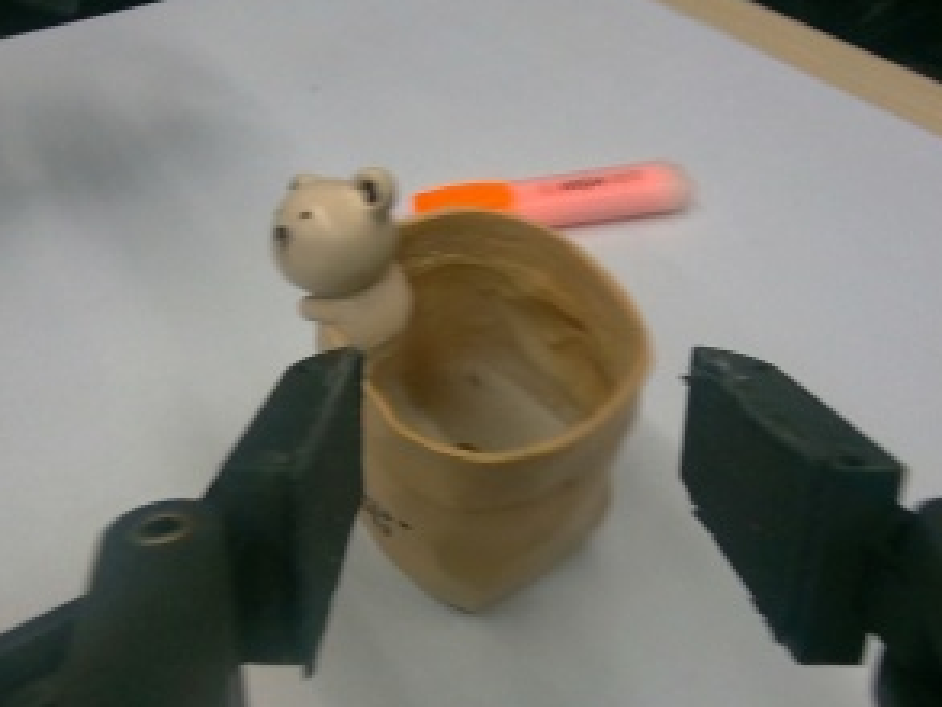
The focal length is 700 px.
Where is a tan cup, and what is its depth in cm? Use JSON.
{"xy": [503, 384], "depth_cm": 19.9}
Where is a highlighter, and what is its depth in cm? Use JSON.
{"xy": [631, 191], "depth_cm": 29.3}
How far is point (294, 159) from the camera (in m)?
0.331
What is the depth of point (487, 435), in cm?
19.5
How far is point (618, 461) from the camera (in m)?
0.221
